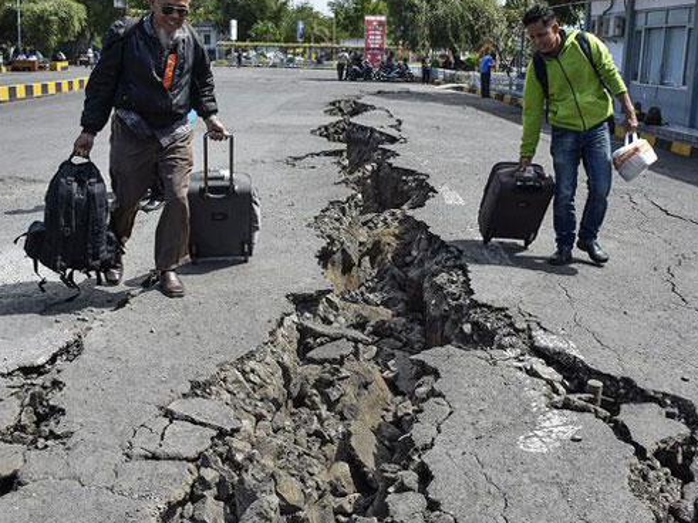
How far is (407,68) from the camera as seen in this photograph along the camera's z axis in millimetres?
39525

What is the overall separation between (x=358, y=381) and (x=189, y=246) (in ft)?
5.86

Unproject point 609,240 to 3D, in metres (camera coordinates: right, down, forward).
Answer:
(2.12, -0.17, 6.94)

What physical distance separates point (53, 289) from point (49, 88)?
2256cm

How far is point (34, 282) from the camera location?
5382 mm

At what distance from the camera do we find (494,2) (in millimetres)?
42194

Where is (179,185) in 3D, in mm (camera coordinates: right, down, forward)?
(-994, -447, 5035)

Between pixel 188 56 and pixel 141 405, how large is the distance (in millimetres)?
2311

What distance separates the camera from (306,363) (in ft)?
15.1

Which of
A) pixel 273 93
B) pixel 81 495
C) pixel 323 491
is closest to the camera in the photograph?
pixel 81 495

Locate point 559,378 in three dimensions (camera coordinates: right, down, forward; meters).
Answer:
(1.00, 0.56, 4.06)

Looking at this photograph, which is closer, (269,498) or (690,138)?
(269,498)

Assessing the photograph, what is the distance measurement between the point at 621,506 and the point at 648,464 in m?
0.41

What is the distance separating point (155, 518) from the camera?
9.13 feet

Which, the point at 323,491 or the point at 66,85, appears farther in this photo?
the point at 66,85

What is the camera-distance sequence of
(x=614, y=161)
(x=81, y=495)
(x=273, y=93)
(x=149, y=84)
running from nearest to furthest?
(x=81, y=495) < (x=149, y=84) < (x=614, y=161) < (x=273, y=93)

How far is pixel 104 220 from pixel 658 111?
51.8ft

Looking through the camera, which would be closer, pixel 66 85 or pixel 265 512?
pixel 265 512

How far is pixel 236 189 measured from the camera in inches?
217

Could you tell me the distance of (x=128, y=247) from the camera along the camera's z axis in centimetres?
631

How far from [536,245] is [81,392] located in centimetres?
399

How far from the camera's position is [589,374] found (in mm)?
4149

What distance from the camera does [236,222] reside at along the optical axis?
5.58m
